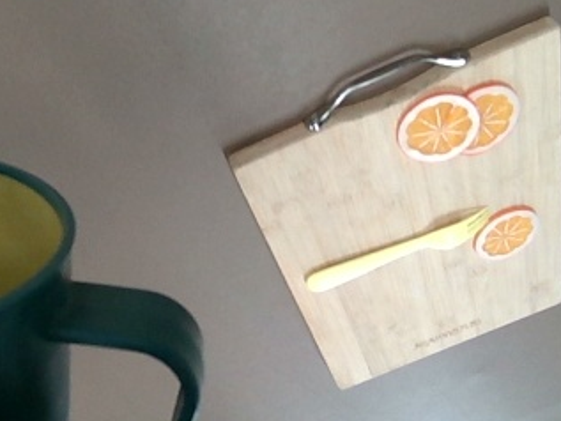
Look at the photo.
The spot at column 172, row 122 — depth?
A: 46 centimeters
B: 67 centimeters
A
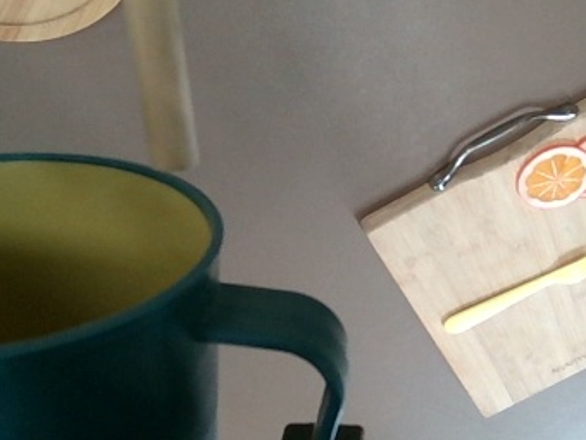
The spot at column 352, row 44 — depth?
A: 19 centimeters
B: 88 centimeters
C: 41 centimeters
C
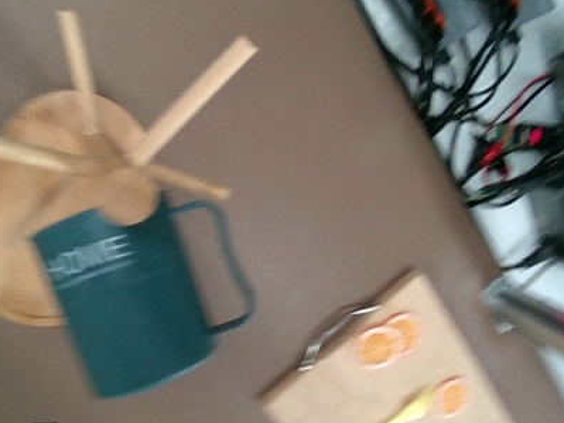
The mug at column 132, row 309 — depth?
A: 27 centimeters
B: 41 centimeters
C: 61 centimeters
A
